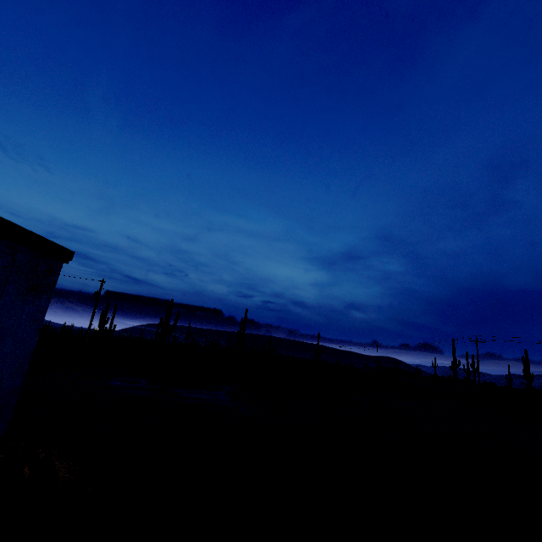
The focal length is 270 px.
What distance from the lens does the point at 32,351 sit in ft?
15.6

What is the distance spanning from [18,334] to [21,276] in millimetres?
956

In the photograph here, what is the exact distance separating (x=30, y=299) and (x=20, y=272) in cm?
52

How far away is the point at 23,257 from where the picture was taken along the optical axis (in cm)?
437

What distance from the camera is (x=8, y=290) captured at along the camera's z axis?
4.20 meters

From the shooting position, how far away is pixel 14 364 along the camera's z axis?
14.6 feet

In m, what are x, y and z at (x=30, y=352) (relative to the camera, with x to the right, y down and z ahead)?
(-4.19, 1.42, 4.71)

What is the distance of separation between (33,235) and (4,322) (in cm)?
142

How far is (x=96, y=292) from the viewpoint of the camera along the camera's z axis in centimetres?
2745

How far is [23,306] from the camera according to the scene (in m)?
4.48

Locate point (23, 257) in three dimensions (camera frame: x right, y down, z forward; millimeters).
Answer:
(-3999, -212, 4375)

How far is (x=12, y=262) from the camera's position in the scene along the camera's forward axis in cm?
420

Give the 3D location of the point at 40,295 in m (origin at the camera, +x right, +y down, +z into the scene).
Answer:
(-4.07, 0.44, 4.78)

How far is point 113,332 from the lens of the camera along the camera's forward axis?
38.6 meters

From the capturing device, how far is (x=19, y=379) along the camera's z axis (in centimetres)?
457
